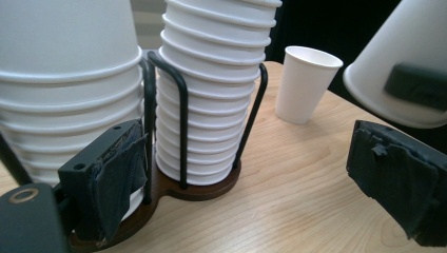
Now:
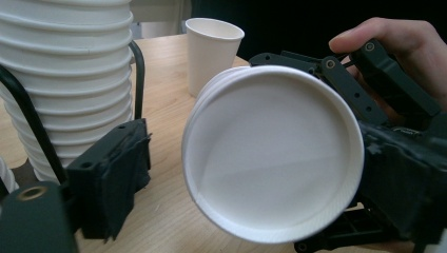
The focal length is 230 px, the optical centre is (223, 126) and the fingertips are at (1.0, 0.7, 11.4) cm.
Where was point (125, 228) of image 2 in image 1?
[222, 228]
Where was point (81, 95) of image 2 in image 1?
[222, 99]
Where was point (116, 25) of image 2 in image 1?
[263, 44]
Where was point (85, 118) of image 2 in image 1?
[218, 120]
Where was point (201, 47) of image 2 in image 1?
[299, 72]
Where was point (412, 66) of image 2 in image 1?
out of view
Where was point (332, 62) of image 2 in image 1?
out of view
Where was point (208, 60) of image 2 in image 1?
[303, 85]
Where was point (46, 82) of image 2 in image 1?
[203, 85]
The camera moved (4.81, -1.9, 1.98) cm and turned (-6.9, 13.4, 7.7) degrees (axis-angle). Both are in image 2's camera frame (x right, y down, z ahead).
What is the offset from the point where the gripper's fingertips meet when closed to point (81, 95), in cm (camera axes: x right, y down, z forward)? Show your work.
Match in image 1: (222, 99)
Lens distortion: small
Without the rotation = (222, 99) rotated by (6.9, -13.4, -7.7) degrees = (161, 73)
Parallax in x = 161 − 81 = 80 px
Pixels from centre = 161 − 223 = -62 px
Depth = (focal length × move right − pixels from centre × move ahead) ÷ parallax = (230 × 4.81 − (-62) × 1.98) ÷ 80 = (1106.3 − (-122.76)) ÷ 80 = 1229.06 ÷ 80 = 15.4 cm
Right of the camera = (x − centre x) × depth ÷ focal length = (81 − 223) × 15.4 ÷ 230 = -9.5 cm
Down from the camera = (y − centre y) × depth ÷ focal length = (95 − 126) × 15.4 ÷ 230 = -2.1 cm
Offset = (right, down, depth) − fingertips = (-9.5, -2.1, 15.4) − (1.0, 0.7, 11.4) = (-10.5, -2.8, 4.0) cm
Between the fingers? no
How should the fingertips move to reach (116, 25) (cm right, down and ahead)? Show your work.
Match in image 1: (263, 44)
Lens distortion: small
Without the rotation = (263, 44) rotated by (6.9, -13.4, -7.7) degrees = (196, 11)
Parallax in x = 196 − 116 = 80 px
Pixels from centre = 196 − 223 = -27 px
Depth = (focal length × move right − pixels from centre × move ahead) ÷ parallax = (230 × 4.81 − (-27) × 1.98) ÷ 80 = (1106.3 − (-53.46)) ÷ 80 = 1159.76 ÷ 80 = 14.5 cm
Right of the camera = (x − centre x) × depth ÷ focal length = (116 − 223) × 14.5 ÷ 230 = -6.7 cm
Down from the camera = (y − centre y) × depth ÷ focal length = (25 − 126) × 14.5 ÷ 230 = -6.4 cm
Offset = (right, down, depth) − fingertips = (-6.7, -6.4, 14.5) − (1.0, 0.7, 11.4) = (-7.7, -7.1, 3.1) cm
Between the fingers? no
